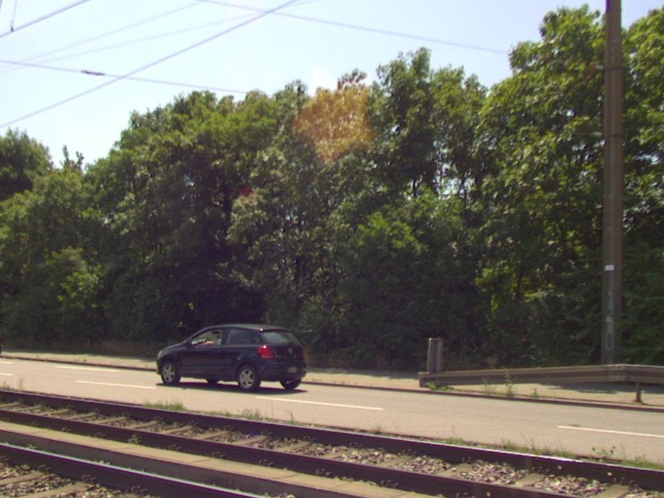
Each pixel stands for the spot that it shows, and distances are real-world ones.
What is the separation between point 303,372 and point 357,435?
17.2ft

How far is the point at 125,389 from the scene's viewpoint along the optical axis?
18826 mm

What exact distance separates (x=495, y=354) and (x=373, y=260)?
4332 mm

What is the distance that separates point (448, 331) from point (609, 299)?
440cm

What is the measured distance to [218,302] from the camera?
31778 mm

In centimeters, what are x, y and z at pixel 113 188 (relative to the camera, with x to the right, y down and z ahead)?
(-1050, -281, 3627)

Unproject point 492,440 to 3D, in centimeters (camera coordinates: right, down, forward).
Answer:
(210, 248, 1037)

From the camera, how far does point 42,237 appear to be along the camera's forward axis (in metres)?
37.2

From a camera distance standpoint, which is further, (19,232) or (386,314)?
(19,232)

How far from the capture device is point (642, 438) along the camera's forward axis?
11.3m

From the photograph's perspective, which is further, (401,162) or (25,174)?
(25,174)

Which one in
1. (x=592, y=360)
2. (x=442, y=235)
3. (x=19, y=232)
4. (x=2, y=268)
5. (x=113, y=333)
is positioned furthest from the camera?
(x=2, y=268)

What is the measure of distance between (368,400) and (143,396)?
4966 mm

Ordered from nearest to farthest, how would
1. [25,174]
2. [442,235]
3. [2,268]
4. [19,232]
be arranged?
[442,235] < [19,232] < [2,268] < [25,174]

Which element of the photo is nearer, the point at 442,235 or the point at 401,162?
the point at 442,235

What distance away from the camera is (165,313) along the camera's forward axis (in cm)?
3036

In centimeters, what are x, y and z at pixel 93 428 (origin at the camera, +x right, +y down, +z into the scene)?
(-337, 246, 1047)

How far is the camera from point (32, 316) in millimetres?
36104

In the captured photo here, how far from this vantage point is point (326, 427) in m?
11.6

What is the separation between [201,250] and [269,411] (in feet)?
54.2

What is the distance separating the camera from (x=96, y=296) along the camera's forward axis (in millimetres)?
33788

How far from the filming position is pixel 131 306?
103 feet

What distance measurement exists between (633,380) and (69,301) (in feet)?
86.4
